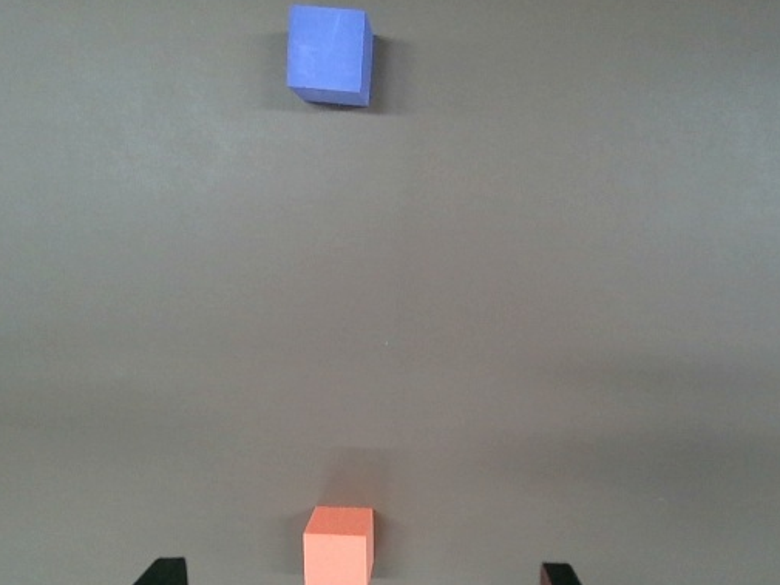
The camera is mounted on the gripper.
Q: If this picture were rotated 90 degrees clockwise, which of the blue block near 331,40 or the orange block near 337,539 would be further left?
A: the orange block
Q: Suppose the image is rotated 180 degrees. Which of the blue block near 331,40 or the orange block near 337,539 would end up nearer the bottom edge?
A: the blue block
